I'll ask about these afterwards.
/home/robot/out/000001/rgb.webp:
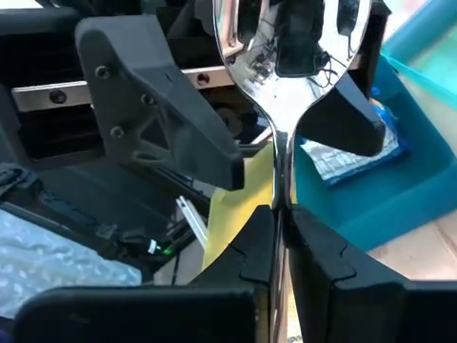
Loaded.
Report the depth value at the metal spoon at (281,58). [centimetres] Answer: 10.0
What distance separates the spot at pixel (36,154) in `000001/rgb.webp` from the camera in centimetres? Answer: 13.8
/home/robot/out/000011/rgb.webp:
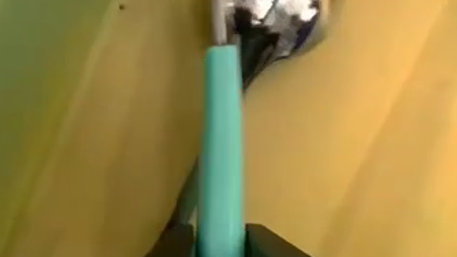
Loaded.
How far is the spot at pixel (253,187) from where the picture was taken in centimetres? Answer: 12.9
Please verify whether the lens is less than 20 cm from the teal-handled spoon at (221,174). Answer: Yes.
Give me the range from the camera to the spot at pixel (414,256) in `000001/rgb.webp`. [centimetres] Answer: 30.5
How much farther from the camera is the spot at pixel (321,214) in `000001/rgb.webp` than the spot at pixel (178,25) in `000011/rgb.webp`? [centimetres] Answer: 29.0
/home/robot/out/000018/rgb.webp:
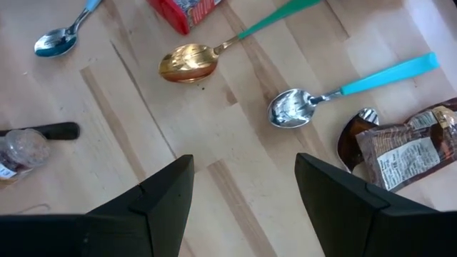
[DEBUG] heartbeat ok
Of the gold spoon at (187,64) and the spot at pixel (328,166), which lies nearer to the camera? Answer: spot at pixel (328,166)
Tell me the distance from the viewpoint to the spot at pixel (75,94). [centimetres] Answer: 24.3
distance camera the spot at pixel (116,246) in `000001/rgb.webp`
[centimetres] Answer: 76.2
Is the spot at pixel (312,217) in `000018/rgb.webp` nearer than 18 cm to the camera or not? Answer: Yes.
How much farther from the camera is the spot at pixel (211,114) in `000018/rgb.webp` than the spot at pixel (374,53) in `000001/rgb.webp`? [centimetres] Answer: 8.3
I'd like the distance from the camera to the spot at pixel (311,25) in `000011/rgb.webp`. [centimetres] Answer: 12.5
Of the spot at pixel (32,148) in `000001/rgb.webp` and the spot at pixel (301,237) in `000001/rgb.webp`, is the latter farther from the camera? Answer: No.
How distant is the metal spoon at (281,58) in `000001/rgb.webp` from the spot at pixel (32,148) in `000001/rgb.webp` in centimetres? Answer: 11.0
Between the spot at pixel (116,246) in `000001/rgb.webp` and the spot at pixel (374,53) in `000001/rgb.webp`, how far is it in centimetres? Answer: 73.1
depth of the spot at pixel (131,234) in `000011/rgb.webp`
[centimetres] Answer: 11.8
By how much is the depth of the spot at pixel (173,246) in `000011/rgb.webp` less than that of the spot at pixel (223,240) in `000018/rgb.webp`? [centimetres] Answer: 15.3
